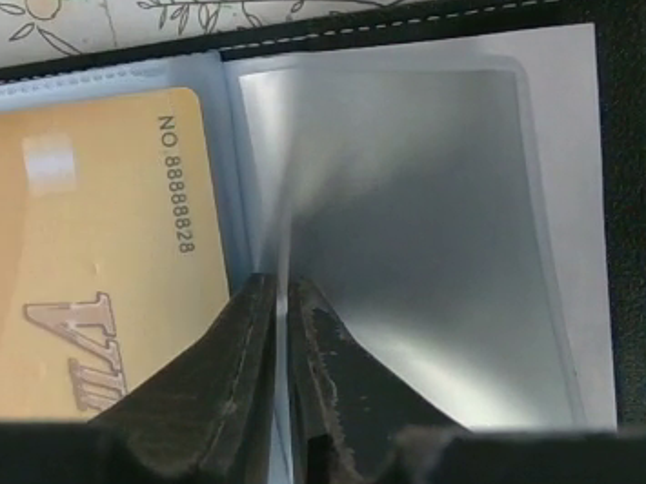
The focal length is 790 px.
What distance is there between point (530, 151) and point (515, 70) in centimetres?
1.3

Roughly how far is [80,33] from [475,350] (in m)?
0.097

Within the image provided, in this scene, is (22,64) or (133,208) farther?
(22,64)

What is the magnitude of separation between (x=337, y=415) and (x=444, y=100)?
0.209ft

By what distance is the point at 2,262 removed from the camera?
138 mm

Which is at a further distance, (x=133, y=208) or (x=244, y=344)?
(x=133, y=208)

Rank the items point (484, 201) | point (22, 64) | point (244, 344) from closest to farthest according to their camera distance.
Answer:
1. point (244, 344)
2. point (484, 201)
3. point (22, 64)

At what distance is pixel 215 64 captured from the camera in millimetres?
138

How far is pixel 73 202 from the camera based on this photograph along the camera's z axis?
13.6 centimetres

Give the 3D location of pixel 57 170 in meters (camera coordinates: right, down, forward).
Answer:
(-0.046, -0.013, 0.135)

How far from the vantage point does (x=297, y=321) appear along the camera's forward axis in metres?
0.128

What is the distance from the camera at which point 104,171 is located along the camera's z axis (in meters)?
0.135

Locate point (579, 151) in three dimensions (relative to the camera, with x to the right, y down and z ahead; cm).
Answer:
(4.0, -1.4, 12.5)

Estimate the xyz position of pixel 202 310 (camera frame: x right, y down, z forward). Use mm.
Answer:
(-22, 12, 142)

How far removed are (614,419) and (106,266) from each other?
0.091 metres

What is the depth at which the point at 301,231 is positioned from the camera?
14.3 cm

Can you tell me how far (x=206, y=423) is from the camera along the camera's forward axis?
82 millimetres

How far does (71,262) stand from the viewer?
0.455 feet

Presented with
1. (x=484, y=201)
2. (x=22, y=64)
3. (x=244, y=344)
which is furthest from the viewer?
(x=22, y=64)

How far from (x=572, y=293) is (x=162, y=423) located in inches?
3.03

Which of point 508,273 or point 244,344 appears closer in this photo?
point 244,344

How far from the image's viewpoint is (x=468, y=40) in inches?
5.02
